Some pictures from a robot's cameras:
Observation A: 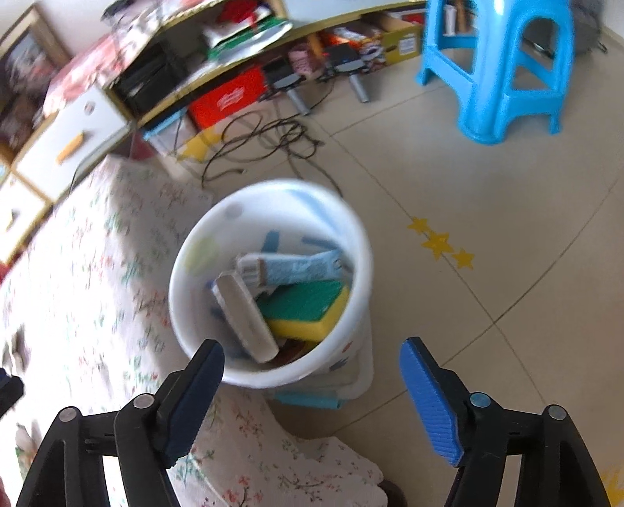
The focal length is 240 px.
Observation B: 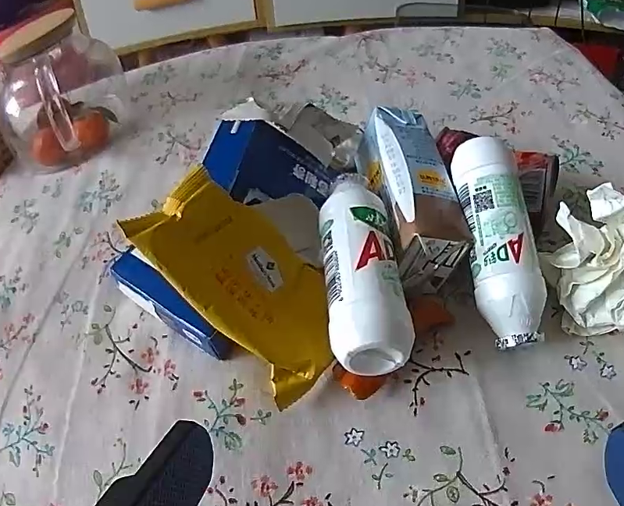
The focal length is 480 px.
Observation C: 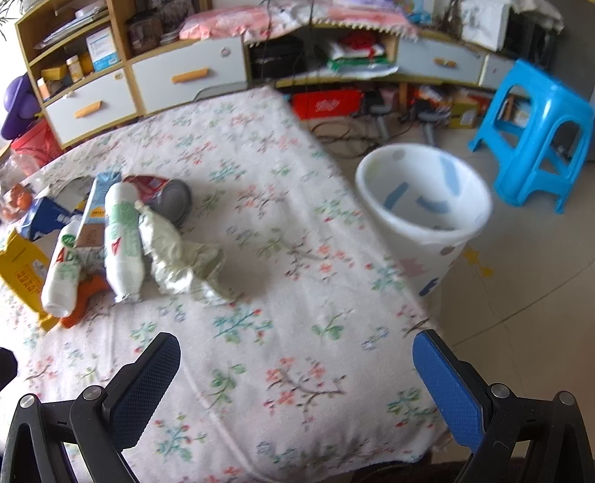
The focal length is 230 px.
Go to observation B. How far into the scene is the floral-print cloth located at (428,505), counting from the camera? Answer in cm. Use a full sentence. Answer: The camera sees the floral-print cloth located at (428,505) at a depth of 19.0 centimetres.
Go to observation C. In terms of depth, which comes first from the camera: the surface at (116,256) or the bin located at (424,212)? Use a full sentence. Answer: Depth-wise, of the surface at (116,256) and the bin located at (424,212), the nearer is the surface at (116,256).
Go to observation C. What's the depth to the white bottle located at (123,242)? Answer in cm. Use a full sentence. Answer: The white bottle located at (123,242) is at a depth of 19.6 centimetres.
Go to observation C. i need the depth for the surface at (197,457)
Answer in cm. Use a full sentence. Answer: Relative to the camera, the surface at (197,457) sits at a depth of 13.4 centimetres.
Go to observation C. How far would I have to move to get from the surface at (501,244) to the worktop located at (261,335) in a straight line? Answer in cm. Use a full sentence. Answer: Measured in 3D, the distance from the surface at (501,244) to the worktop located at (261,335) is 79.1 centimetres.
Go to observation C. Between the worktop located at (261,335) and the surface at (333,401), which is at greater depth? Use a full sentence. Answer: For the worktop located at (261,335) versus the surface at (333,401), the deeper object is the worktop located at (261,335).
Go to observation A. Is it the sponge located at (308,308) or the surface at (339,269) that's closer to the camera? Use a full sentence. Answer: Of the sponge located at (308,308) and the surface at (339,269), nearest the camera position is the sponge located at (308,308).
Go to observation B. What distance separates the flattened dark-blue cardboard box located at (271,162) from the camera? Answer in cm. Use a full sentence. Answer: The flattened dark-blue cardboard box located at (271,162) is at a depth of 27.3 centimetres.
